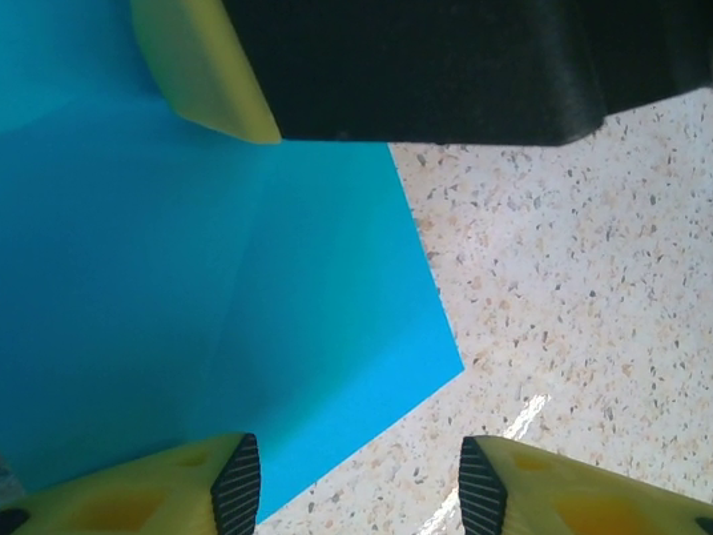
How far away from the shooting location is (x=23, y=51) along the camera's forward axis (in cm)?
8.5

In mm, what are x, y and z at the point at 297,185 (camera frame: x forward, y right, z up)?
(113, -13, 18)

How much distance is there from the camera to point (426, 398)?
5.30 inches

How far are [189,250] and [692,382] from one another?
20.4 cm

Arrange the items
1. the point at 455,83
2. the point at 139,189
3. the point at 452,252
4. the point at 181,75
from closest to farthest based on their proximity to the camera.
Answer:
the point at 455,83 → the point at 181,75 → the point at 139,189 → the point at 452,252

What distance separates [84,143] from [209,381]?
5.1cm

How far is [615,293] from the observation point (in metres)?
0.176

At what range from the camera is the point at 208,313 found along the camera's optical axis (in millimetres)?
104

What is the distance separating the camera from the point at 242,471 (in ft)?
0.268

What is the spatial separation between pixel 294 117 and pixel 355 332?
0.071 meters

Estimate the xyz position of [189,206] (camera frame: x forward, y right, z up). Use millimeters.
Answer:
(101, -33, 12)

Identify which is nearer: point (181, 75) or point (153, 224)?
point (181, 75)

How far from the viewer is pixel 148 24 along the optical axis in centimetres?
7.6

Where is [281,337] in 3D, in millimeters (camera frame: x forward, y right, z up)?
(112, -16, -15)

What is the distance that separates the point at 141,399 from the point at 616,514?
0.081 metres

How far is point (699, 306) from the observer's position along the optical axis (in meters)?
0.206

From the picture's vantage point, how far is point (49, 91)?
0.087 m

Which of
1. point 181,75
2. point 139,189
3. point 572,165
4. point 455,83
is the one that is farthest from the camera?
point 572,165

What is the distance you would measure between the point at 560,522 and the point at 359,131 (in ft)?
0.170

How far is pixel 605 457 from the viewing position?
178 millimetres

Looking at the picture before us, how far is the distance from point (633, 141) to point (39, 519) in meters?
0.192

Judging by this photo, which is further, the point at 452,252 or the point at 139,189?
the point at 452,252

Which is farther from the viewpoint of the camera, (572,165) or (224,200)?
(572,165)
